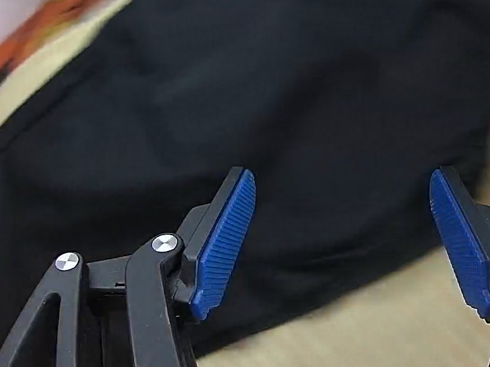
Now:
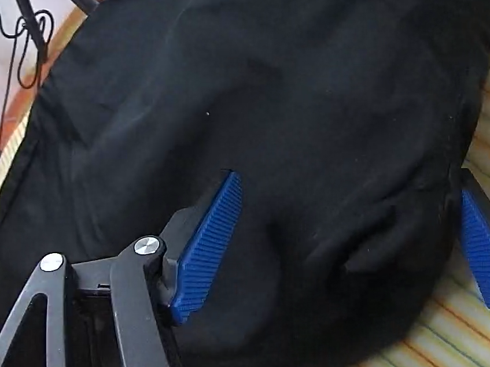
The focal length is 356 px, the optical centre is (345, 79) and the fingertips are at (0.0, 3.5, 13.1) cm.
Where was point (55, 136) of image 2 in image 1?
[123, 65]
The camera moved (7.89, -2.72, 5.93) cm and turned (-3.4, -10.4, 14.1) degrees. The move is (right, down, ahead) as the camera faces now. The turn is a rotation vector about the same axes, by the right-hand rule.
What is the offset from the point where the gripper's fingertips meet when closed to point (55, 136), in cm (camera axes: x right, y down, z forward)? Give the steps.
Match in image 1: (123, 65)
Lens distortion: too large to triangulate
Estimated depth ~ 17.8 cm
Right of the camera ~ -19.4 cm
Down from the camera ~ 3.8 cm
Offset = (right, down, depth) - fingertips = (-19.4, 3.8, 17.8) - (0.0, 3.5, 13.1) = (-19.4, 0.3, 4.7) cm
Is that point where the fingertips would close? no
